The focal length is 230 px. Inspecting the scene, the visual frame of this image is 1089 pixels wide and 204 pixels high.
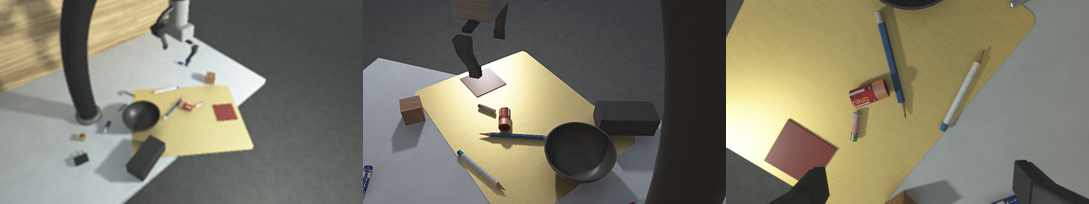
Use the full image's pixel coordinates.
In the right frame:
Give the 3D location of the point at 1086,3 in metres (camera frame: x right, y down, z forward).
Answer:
(0.226, -0.125, 0.298)

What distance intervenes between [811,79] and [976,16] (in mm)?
241

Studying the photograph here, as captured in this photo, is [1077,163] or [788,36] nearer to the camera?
[788,36]

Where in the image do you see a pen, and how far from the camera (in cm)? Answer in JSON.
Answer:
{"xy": [961, 92], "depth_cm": 32.3}

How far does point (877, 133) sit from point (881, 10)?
0.569 ft

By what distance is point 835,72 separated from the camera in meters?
0.330

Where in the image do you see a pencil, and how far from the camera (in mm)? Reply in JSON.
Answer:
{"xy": [891, 59], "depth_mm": 313}

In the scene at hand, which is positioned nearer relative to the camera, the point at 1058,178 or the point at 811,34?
the point at 811,34

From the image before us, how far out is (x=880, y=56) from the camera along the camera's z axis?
12.68 inches

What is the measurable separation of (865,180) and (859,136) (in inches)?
3.08

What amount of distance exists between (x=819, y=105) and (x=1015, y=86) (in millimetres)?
282

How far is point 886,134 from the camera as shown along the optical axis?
13.93 inches

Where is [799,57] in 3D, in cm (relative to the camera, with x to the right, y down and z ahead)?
(-15.0, -6.2, 32.5)

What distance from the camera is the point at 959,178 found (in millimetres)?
372

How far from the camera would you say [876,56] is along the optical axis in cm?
32.2

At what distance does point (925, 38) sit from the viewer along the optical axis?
314 mm

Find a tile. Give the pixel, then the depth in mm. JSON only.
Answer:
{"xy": [799, 151], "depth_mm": 363}

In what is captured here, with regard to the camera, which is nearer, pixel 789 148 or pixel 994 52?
pixel 994 52

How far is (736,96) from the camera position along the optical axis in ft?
1.127

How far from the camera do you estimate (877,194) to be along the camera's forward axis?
15.11 inches

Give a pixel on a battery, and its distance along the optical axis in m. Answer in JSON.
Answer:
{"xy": [869, 94], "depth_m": 0.310}
